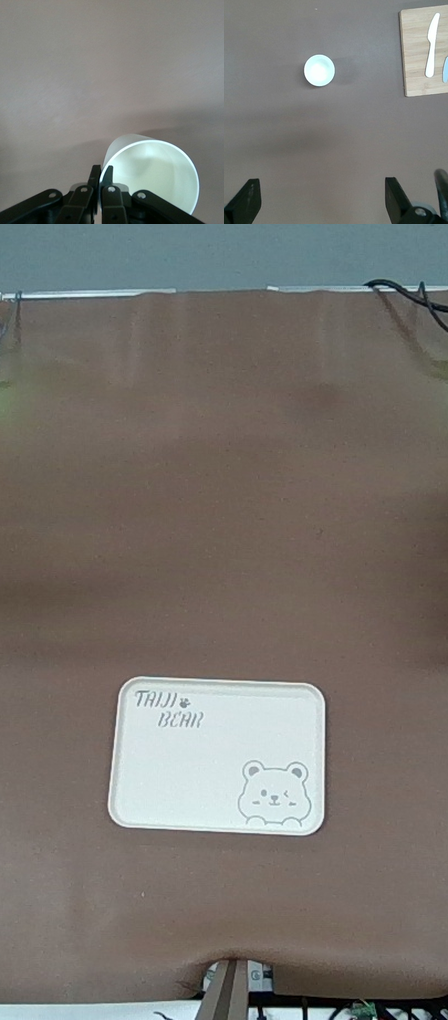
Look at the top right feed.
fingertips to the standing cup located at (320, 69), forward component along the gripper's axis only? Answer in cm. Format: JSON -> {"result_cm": 40.5}
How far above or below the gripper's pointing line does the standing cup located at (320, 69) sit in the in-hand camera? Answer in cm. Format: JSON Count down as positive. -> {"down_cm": -10.2}
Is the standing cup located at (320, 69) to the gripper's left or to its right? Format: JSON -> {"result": "left"}
